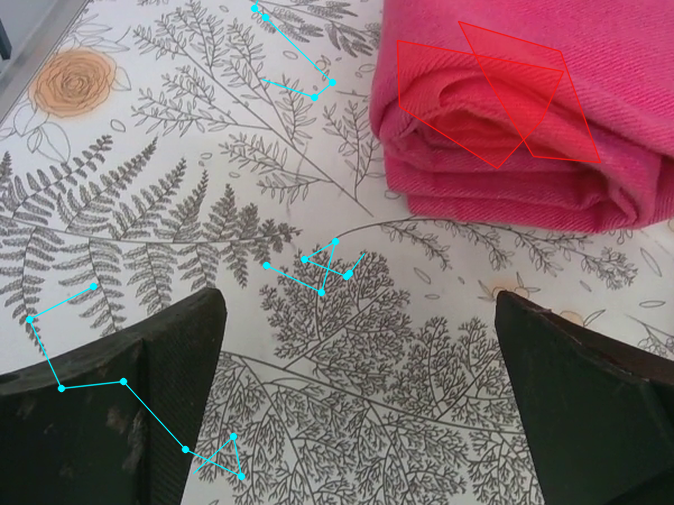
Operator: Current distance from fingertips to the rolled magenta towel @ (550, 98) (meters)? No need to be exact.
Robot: Close to 0.09 m.
